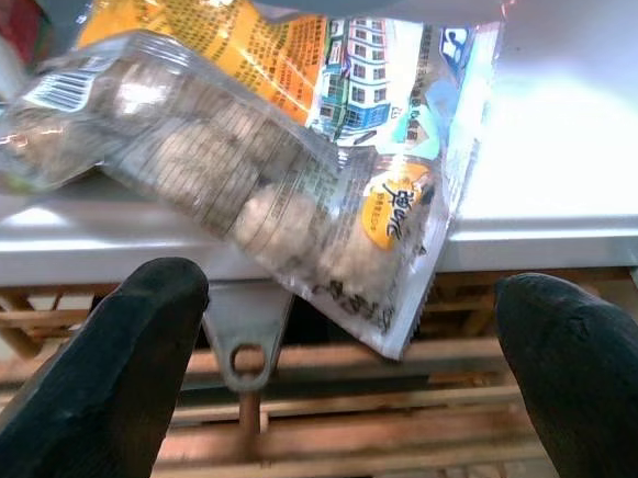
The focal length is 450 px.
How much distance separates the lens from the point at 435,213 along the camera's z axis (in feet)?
0.471

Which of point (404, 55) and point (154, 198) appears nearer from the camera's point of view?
point (154, 198)

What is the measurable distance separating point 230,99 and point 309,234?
0.049 meters

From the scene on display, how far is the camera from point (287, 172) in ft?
0.437

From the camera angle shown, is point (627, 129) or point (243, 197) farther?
point (627, 129)

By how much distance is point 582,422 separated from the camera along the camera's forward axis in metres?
0.070

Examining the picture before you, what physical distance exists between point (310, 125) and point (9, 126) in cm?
8.9

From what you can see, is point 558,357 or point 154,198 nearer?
point 558,357

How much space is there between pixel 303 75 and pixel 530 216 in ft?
0.316

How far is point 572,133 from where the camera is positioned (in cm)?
18.4

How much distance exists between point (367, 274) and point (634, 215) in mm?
102

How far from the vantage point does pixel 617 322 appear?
6.9 cm

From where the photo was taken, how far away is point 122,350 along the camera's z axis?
0.063m

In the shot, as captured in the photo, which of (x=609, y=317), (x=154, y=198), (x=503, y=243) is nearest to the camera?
(x=609, y=317)

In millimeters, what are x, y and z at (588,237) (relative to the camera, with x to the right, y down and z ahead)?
(97, -1, 159)

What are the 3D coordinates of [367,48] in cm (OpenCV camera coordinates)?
(1.8, -7.0, 16.4)

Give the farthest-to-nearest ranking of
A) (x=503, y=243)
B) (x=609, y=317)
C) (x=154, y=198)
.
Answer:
(x=503, y=243)
(x=154, y=198)
(x=609, y=317)

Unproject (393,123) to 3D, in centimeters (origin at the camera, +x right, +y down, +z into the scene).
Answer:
(2.6, -4.0, 15.1)

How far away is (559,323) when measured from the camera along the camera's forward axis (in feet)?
0.244

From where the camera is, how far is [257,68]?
15.9 cm

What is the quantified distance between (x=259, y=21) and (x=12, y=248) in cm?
11.8

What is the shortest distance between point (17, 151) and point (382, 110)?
0.112 metres

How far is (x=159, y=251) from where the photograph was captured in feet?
0.462
